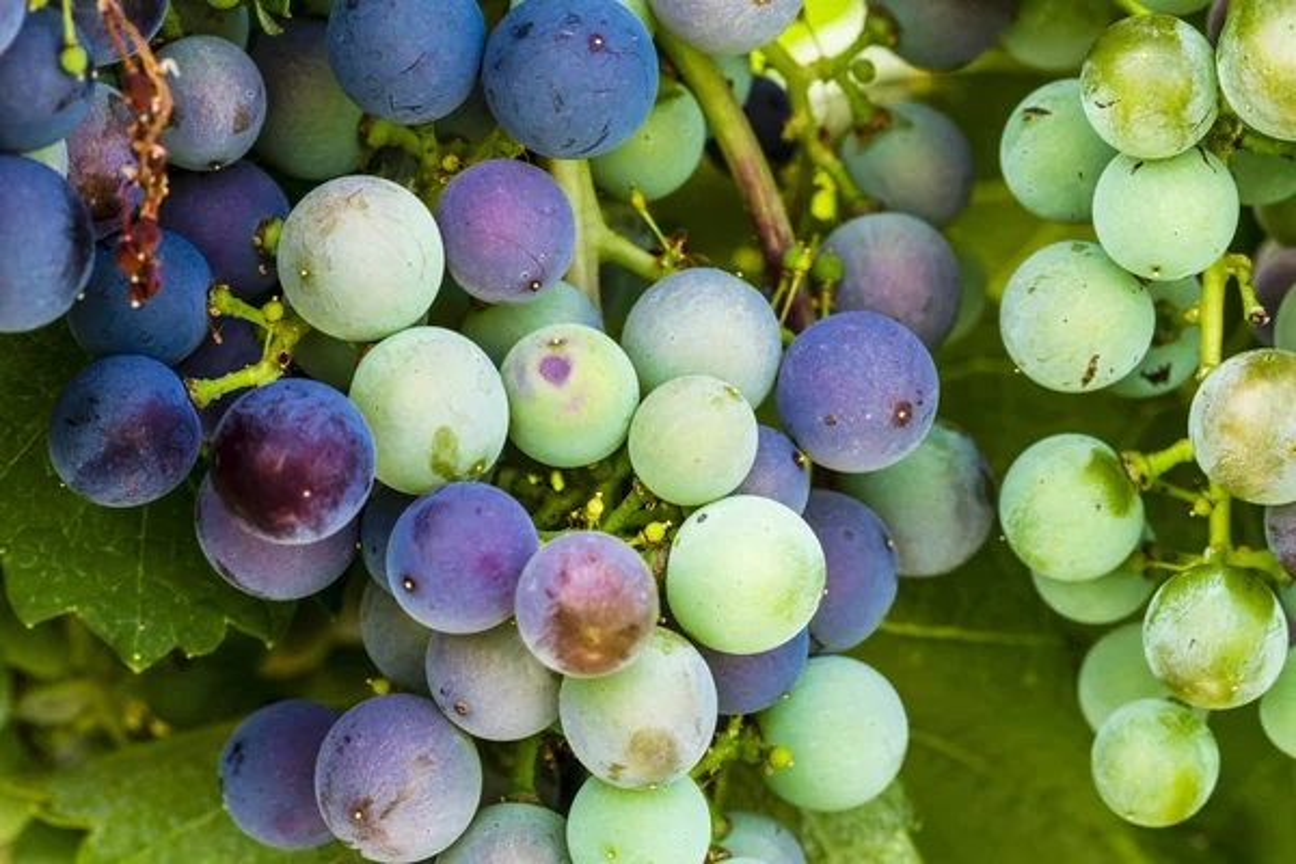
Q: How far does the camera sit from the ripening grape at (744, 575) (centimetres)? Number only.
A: 19.1
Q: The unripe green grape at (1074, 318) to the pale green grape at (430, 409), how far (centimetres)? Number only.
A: 5.7
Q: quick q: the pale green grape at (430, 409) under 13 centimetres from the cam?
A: no
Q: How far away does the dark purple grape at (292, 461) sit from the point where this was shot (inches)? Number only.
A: 7.2
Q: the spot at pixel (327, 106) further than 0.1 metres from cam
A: yes
